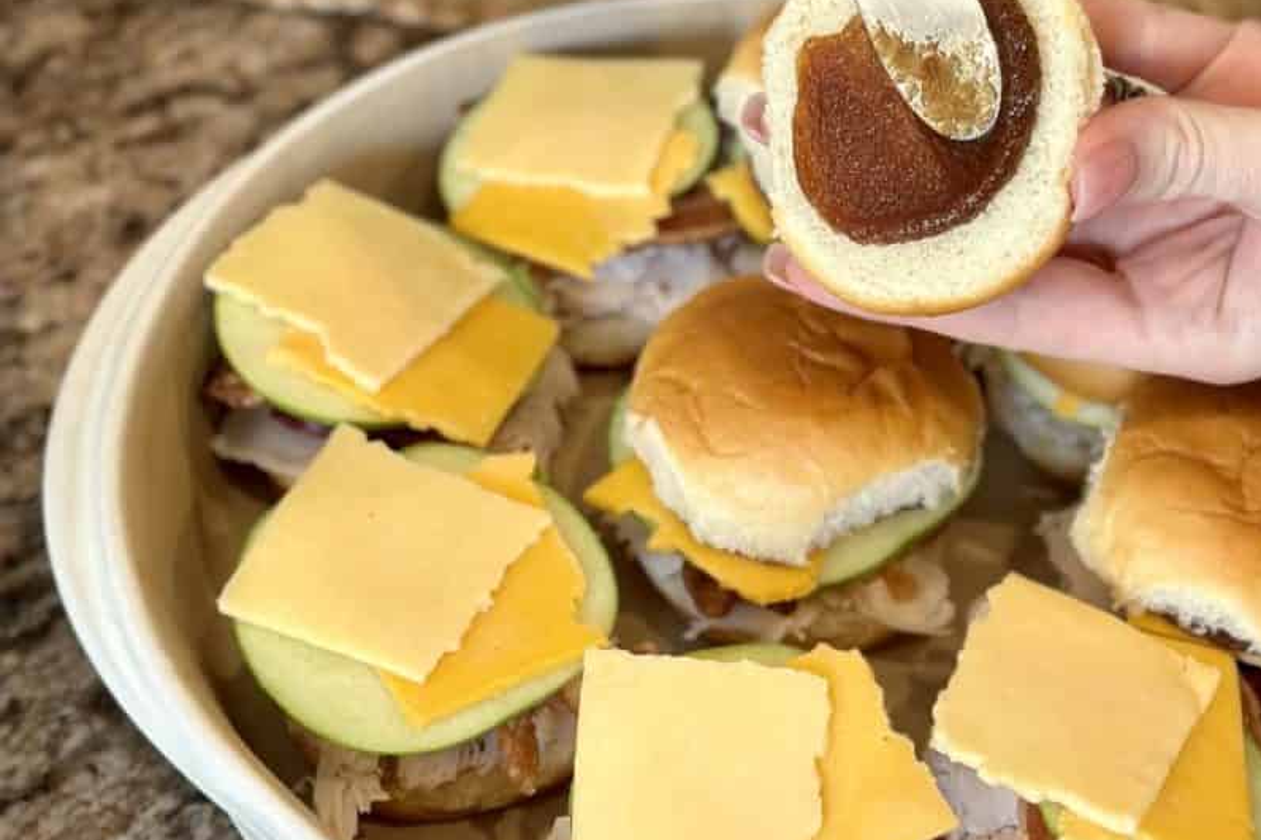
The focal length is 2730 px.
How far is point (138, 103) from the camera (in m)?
0.669
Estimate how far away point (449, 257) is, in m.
0.584
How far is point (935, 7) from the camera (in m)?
0.512
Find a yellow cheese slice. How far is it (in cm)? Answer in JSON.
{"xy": [379, 558], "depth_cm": 52.8}
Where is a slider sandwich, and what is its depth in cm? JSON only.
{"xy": [420, 626], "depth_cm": 51.6}
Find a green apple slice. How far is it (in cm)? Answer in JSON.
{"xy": [365, 694], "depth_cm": 51.3}
